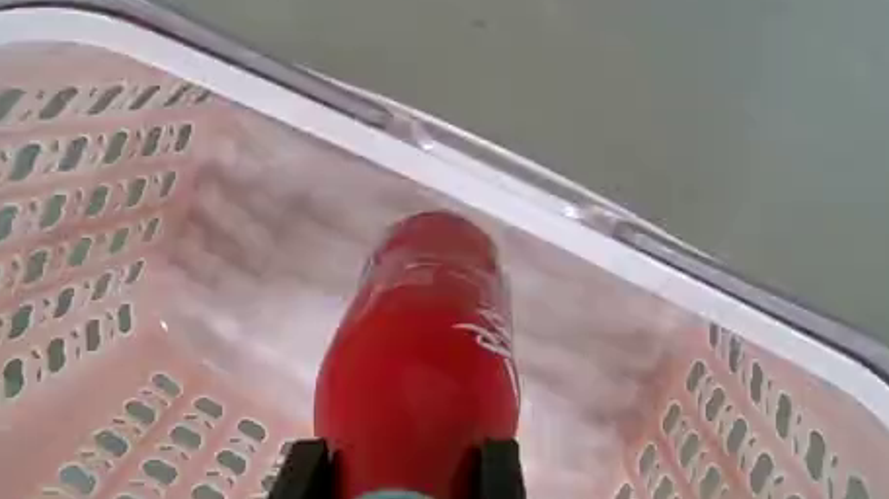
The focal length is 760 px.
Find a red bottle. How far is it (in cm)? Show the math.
Position in the image: (412, 379)
Edge pixels: (316, 436), (480, 446)
Size in the image = √((480 - 316)² + (446 - 436)²) = 164 px
Real size ≈ 3.3 cm
Depth = focal length · real size / size in the image = 760 · 3.3 / 164 = 15.3 cm
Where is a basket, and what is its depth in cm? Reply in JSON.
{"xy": [2, 223], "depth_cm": 23.1}
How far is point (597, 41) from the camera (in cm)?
31.5
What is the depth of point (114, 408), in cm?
31.5
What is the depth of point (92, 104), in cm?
24.1
